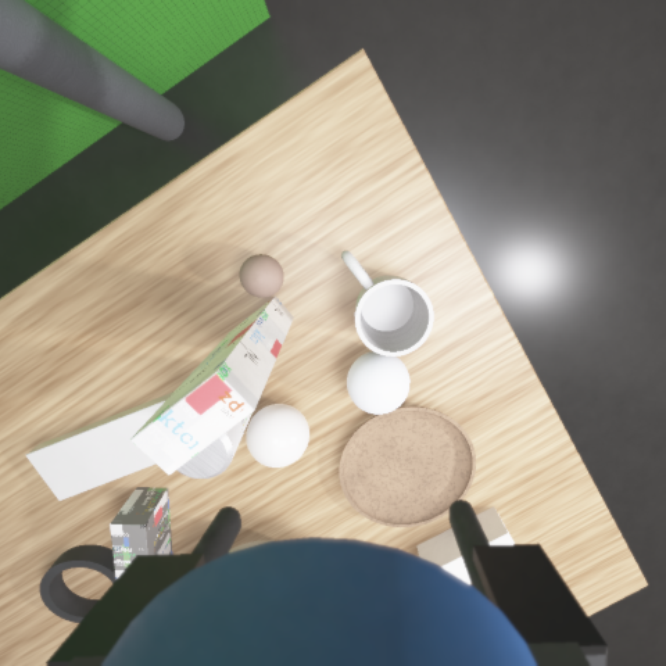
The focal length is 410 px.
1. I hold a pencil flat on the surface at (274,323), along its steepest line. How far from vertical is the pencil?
around 0 deg
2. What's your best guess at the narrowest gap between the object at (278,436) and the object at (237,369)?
around 2 in
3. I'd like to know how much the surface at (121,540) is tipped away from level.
around 0 deg
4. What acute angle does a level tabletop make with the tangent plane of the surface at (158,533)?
around 90 deg
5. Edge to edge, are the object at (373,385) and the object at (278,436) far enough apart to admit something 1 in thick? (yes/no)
yes
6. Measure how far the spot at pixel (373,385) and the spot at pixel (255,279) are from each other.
around 6 in
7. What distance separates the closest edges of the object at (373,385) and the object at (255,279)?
around 4 in
